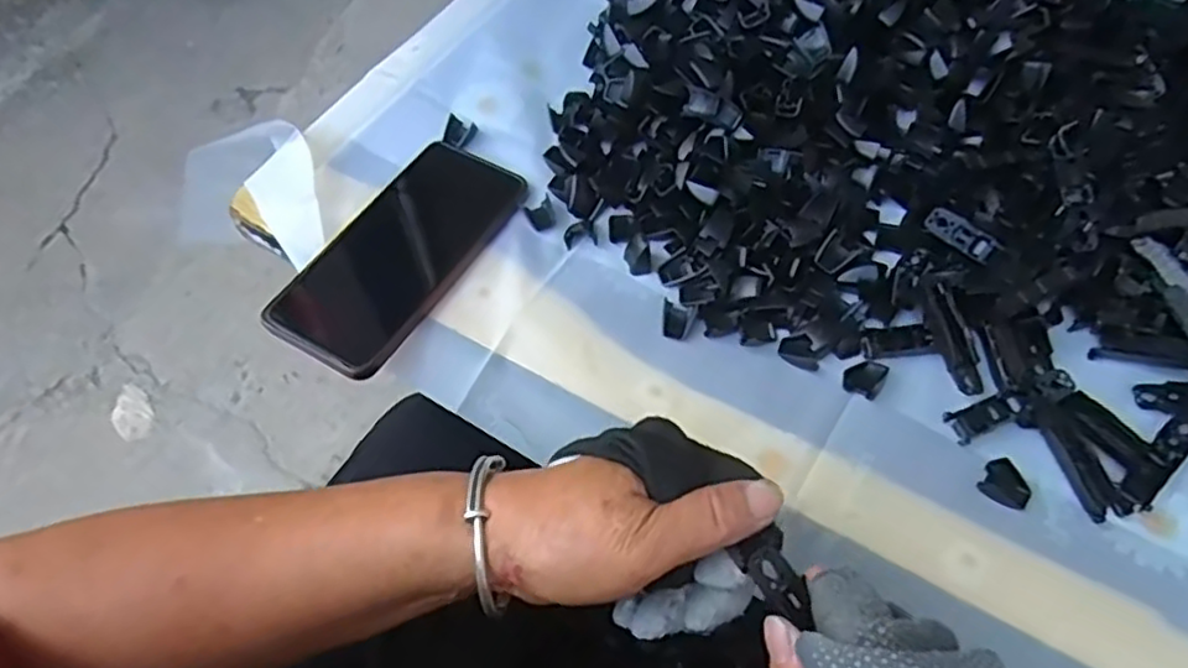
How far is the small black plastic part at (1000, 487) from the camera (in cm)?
37.8
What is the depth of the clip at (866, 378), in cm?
41.2
